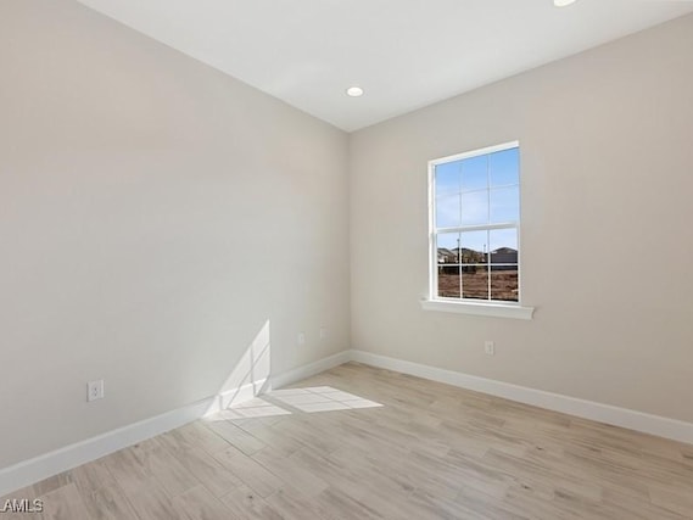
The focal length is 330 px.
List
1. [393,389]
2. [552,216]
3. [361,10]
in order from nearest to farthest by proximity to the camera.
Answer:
[361,10] < [552,216] < [393,389]

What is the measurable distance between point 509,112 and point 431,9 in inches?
47.1

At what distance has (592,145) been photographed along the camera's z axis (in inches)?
96.6

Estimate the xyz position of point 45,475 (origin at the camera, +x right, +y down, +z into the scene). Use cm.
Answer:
(-173, 124, 189)

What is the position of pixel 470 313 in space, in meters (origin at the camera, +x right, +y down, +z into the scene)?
(1.18, 0.51, 3.07)

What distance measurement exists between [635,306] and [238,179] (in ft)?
10.7

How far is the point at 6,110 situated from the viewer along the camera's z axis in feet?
5.93

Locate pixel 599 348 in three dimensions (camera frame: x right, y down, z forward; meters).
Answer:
(1.91, 0.67, 2.43)

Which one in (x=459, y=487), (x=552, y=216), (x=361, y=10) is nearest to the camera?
(x=459, y=487)

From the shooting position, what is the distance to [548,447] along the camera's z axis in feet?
6.89

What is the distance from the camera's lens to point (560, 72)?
2.60m

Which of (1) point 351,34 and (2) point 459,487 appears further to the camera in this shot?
(1) point 351,34

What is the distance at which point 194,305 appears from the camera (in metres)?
2.59

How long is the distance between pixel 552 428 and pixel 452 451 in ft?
2.77

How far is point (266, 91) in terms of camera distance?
3.12m

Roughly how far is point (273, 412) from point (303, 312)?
3.54 ft

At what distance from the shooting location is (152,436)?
232 centimetres

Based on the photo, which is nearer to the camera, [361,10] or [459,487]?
[459,487]

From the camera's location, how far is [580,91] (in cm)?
251

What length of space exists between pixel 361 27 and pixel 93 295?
2.53 m

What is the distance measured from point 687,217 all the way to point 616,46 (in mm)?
1332

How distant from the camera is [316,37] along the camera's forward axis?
237 centimetres
